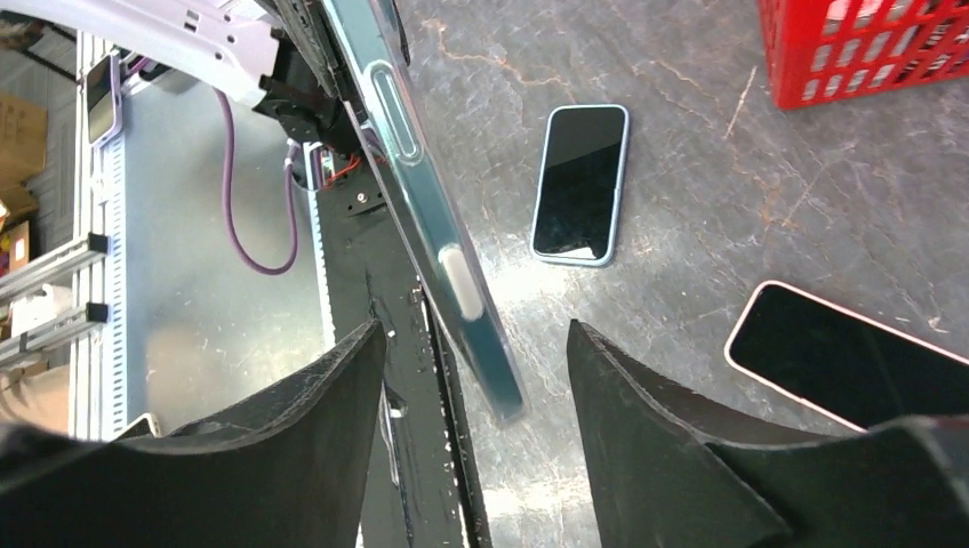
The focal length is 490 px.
1. I need to know whether the red basket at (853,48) is less than 20cm from the hand's fingertips.
no
